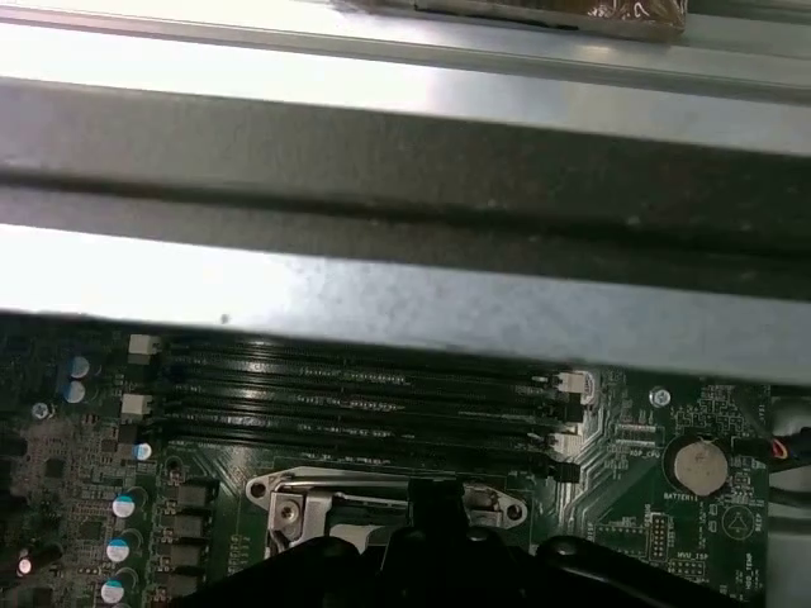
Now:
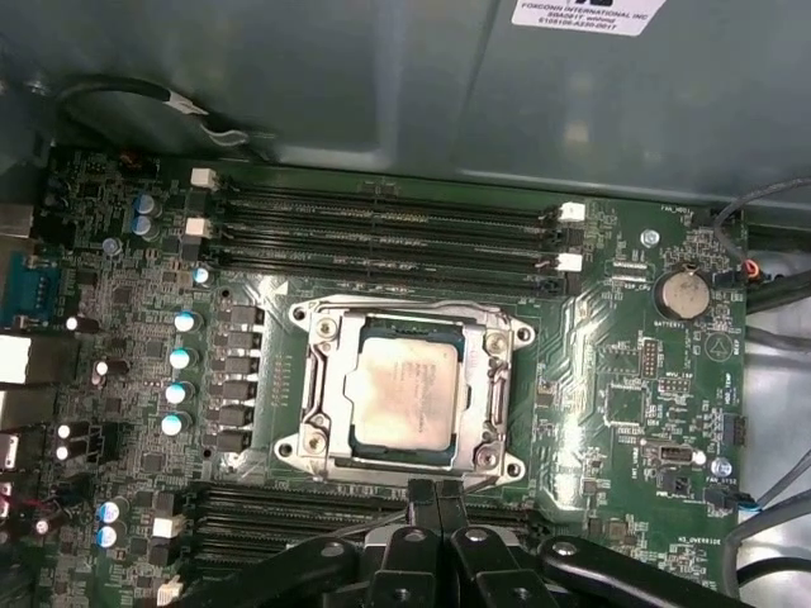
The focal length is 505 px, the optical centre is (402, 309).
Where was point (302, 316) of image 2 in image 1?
[260, 492]
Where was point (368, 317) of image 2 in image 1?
[335, 497]
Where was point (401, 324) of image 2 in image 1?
[373, 505]
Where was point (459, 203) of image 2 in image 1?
[441, 360]
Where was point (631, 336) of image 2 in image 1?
[637, 511]
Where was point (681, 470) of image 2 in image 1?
out of view
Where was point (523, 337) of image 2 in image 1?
[514, 515]
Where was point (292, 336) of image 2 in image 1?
[249, 515]
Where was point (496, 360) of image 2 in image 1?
hidden
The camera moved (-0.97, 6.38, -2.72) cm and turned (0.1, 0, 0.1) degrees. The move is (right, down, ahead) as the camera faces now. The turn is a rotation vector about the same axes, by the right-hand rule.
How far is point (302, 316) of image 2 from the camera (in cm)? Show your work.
Match in image 1: (260, 492)
Lens distortion: small
With the camera's turn undone = (260, 492) rotated by (-0.1, 0, -0.1) degrees = (260, 493)
Shift in y = 493 - 316 = 177 px
Pixels from centre = 493 - 309 = 184 px
Depth = (focal length * move down - pixels from centre * move ahead) / shift = (505 * 6.38 - 184 * (-2.72)) / 177 = (3221.9 - (-500.48)) / 177 = 3722.38 / 177 = 21.0 cm
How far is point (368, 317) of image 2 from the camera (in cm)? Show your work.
Match in image 1: (335, 497)
Lens distortion: small
With the camera's turn undone = (335, 497) rotated by (-0.1, 0, -0.1) degrees = (335, 498)
Shift in y = 498 - 317 = 181 px
Pixels from centre = 498 - 309 = 189 px
Depth = (focal length * move down - pixels from centre * move ahead) / shift = (505 * 6.38 - 189 * (-2.72)) / 181 = (3221.9 - (-514.08)) / 181 = 3735.98 / 181 = 20.6 cm
